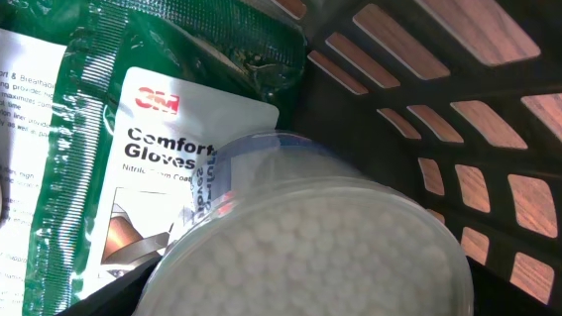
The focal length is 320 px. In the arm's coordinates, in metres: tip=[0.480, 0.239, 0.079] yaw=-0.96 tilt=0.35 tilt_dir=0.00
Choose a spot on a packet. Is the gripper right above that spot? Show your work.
Packet: pixel (124, 45)
Where the gripper would land: (305, 274)
Offset right in the image ≈ -0.059 m
Offset up in the image ≈ 0.071 m
Image right, in the arm's axes = (cos(yaw), sin(yaw)) = (cos(-0.96), sin(-0.96)) = (0.574, -0.819)
Image up, in the arm's axes = (-sin(yaw), cos(yaw)) = (0.819, 0.574)
Move = offset right × image right + offset up × image up = -0.059 × (0.574, -0.819) + 0.071 × (0.819, 0.574) = (0.024, 0.089) m
New position = tip + move = (0.480, 0.239) + (0.024, 0.089) = (0.504, 0.328) m
Length of the move = √(0.024² + 0.089²) = 0.092 m
Lined up (within 0.02 m)? 0.092 ≥ 0.02, so no
